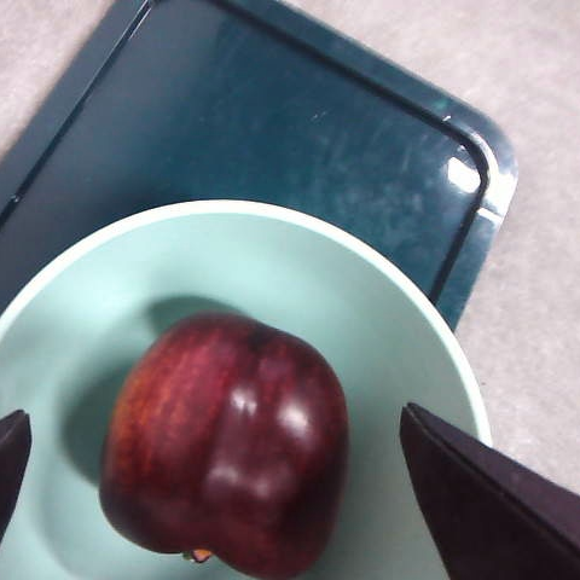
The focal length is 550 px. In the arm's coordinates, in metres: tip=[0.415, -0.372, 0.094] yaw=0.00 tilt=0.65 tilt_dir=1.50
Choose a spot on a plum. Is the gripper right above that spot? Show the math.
Plum: pixel (227, 447)
Spot straight below the gripper: (220, 424)
Offset right in the image ≈ 0.001 m
Offset up in the image ≈ -0.005 m
Image right, in the arm's axes = (cos(yaw), sin(yaw)) = (cos(0.00), sin(0.00)) = (1.000, 0.000)
Image up, in the arm's axes = (-sin(yaw), cos(yaw)) = (0.000, 1.000)
Move = offset right · image right + offset up · image up = 0.001 · (1.000, 0.000) + (-0.005) · (0.000, 1.000) = (0.001, -0.005) m
New position = tip + move = (0.415, -0.372) + (0.001, -0.005) = (0.416, -0.377) m
Distance to move = √(0.001² + (-0.005)²) = 0.005 m
Lined up (within 0.02 m)? 0.005 < 0.02, so yes
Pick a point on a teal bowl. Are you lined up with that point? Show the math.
Teal bowl: pixel (185, 260)
Spot straight below the gripper: (220, 424)
Offset right in the image ≈ -0.009 m
Offset up in the image ≈ 0.049 m
Image right, in the arm's axes = (cos(yaw), sin(yaw)) = (cos(0.00), sin(0.00)) = (1.000, 0.000)
Image up, in the arm's axes = (-sin(yaw), cos(yaw)) = (0.000, 1.000)
Move = offset right · image right + offset up · image up = -0.009 · (1.000, 0.000) + 0.049 · (0.000, 1.000) = (-0.009, 0.049) m
New position = tip + move = (0.415, -0.372) + (-0.009, 0.049) = (0.406, -0.323) m
Distance to move = √((-0.009)² + 0.049²) = 0.050 m
Lined up (within 0.02 m)? 0.050 ≥ 0.02, so no
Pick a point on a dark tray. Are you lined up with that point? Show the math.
Dark tray: pixel (245, 110)
Spot straight below the gripper: (220, 424)
Offset right in the image ≈ 0.013 m
Offset up in the image ≈ 0.117 m
Image right, in the arm's axes = (cos(yaw), sin(yaw)) = (cos(0.00), sin(0.00)) = (1.000, 0.000)
Image up, in the arm's axes = (-sin(yaw), cos(yaw)) = (0.000, 1.000)
Move = offset right · image right + offset up · image up = 0.013 · (1.000, 0.000) + 0.117 · (0.000, 1.000) = (0.013, 0.117) m
New position = tip + move = (0.415, -0.372) + (0.013, 0.117) = (0.428, -0.255) m
Distance to move = √(0.013² + 0.117²) = 0.118 m
Lined up (within 0.02 m)? 0.118 ≥ 0.02, so no
